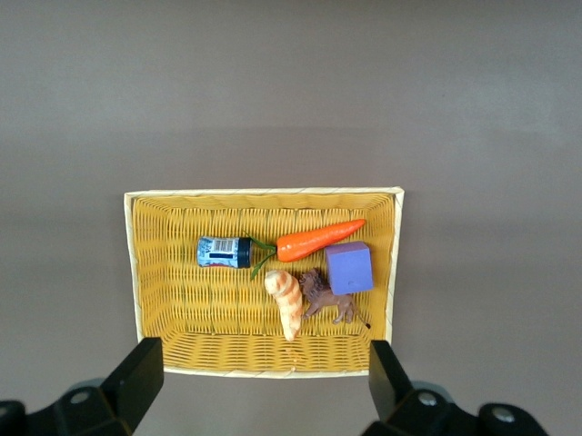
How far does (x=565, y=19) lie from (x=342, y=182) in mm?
379

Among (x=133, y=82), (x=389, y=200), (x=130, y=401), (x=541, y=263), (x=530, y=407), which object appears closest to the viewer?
(x=130, y=401)

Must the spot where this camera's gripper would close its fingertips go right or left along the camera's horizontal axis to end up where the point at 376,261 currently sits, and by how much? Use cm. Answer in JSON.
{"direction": "right", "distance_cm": 13.2}

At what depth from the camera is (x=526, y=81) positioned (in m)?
0.50

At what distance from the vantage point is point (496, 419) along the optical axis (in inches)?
3.69

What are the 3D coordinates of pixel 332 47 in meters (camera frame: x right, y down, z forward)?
(0.055, -0.244, 0.497)

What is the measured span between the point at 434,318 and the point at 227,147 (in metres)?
0.42

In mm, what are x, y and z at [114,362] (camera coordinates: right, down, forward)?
(-307, 246, 597)

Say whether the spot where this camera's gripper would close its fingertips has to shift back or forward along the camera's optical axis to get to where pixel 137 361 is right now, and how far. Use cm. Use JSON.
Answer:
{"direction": "back", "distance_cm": 3.7}

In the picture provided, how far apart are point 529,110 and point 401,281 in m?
0.31

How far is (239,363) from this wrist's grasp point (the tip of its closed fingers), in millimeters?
392

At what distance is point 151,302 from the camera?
0.54m

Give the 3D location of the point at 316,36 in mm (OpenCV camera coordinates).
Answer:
(32, -259, 495)

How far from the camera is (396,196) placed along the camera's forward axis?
0.46 metres

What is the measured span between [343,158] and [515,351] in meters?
0.43

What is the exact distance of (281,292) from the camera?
1.606 ft

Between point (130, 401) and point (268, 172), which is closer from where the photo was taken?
point (130, 401)

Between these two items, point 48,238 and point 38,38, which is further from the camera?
point 48,238

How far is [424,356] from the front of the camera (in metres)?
0.58

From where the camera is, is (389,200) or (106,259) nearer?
(389,200)

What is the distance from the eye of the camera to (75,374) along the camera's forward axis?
1.977ft

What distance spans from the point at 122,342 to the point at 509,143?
693mm

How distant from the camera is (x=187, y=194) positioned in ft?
1.49

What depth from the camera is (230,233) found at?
544 mm

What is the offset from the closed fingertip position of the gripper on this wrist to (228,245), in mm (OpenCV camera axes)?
(-84, -21, 351)

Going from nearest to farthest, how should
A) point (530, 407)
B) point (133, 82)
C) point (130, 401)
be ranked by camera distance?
point (130, 401)
point (133, 82)
point (530, 407)

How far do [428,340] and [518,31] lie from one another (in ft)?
1.57
